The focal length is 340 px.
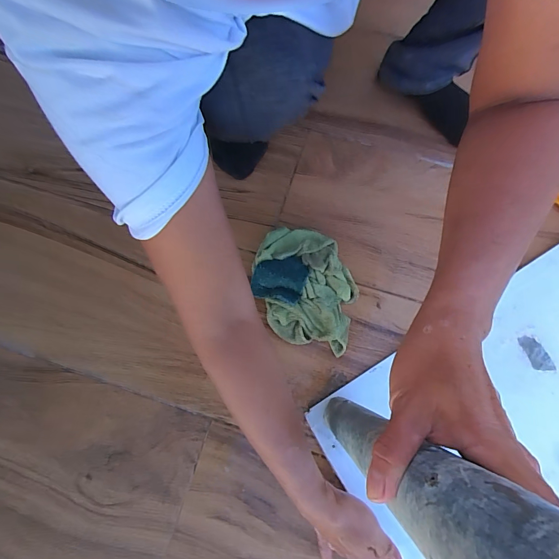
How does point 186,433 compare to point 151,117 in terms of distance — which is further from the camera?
point 186,433

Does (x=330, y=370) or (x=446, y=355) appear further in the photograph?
(x=330, y=370)

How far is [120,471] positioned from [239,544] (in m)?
0.174

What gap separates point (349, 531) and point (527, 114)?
15.30 inches

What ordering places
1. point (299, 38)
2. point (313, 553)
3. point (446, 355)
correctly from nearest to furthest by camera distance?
point (446, 355) < point (299, 38) < point (313, 553)

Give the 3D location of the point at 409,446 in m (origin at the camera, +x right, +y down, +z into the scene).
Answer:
(0.068, 0.087, 0.178)

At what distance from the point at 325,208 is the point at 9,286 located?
0.486 meters

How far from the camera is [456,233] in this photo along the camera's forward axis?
0.235 metres

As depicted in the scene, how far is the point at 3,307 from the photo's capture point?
494mm

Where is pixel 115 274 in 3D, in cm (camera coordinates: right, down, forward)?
(-24.6, -0.7, 51.4)

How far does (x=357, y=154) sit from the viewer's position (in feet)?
1.862

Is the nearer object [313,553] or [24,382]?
[313,553]

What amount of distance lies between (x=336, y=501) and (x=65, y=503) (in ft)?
1.128

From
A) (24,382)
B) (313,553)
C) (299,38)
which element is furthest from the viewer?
(24,382)

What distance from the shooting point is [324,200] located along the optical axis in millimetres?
548

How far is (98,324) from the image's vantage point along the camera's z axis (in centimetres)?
49.0

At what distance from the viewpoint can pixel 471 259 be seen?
216mm

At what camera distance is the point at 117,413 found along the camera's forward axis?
459mm

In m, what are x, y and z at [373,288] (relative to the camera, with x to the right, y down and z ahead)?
(0.138, 0.013, 0.505)

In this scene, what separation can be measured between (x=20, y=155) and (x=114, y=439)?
0.476 m

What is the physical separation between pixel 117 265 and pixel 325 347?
0.331 m

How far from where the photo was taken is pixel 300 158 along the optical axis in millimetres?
564

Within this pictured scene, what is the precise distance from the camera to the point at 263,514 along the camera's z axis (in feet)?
1.408
